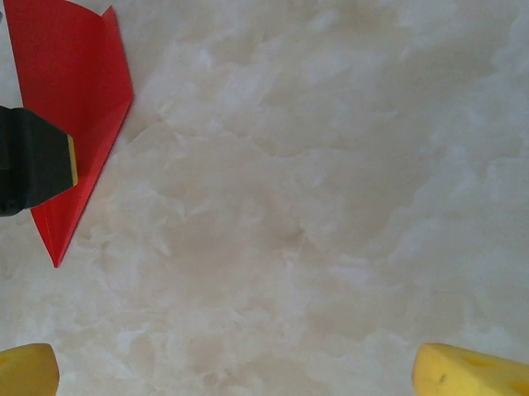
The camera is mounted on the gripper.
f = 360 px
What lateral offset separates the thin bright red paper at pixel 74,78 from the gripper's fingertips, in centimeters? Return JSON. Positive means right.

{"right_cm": -12.1}

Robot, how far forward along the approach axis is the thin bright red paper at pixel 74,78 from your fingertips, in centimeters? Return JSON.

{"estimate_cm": 22.9}

